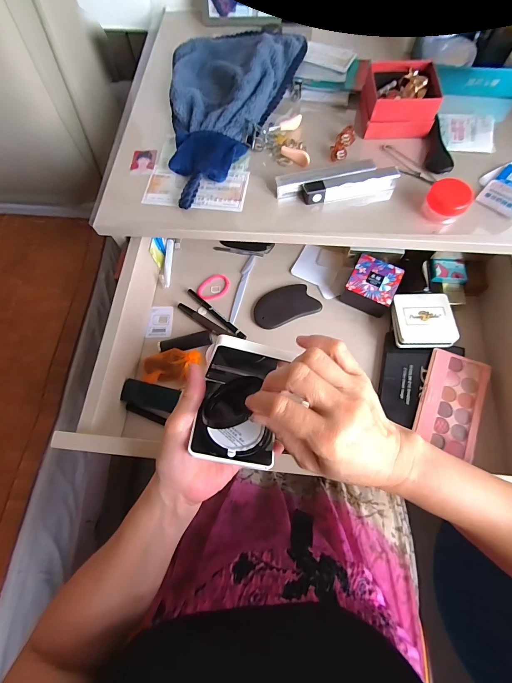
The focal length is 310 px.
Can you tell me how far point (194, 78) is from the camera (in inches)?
19.56

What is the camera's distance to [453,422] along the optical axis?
1.323 ft

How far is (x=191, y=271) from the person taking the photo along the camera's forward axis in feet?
1.726

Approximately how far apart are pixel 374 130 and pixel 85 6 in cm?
59.3

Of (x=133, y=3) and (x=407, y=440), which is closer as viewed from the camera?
(x=407, y=440)

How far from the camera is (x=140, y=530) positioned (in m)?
0.279

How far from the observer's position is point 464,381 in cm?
42.1

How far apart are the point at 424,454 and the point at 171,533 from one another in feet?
0.752

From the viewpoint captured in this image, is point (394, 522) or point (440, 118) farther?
point (394, 522)

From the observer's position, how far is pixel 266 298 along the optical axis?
500 mm

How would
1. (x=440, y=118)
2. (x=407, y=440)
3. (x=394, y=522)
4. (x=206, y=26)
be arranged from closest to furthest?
(x=407, y=440)
(x=440, y=118)
(x=394, y=522)
(x=206, y=26)

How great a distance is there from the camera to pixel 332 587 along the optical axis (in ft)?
0.984

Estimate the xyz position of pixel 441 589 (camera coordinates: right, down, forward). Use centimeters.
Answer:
(53.1, 71.0, 89.5)

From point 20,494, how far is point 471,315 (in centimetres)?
80.9

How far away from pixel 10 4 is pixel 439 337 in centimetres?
76.6

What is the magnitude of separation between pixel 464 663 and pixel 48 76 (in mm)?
1578

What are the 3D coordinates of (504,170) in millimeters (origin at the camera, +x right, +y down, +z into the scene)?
(324, -222, 407)

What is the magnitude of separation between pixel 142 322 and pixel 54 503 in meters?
0.400

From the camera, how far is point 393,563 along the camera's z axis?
45.7 centimetres

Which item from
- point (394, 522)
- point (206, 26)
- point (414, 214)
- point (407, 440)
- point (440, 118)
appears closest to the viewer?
point (407, 440)

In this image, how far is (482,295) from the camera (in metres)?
0.473

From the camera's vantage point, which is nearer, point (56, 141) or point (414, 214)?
point (414, 214)

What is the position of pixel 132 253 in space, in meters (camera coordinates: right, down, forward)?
(-0.178, -0.126, 0.448)
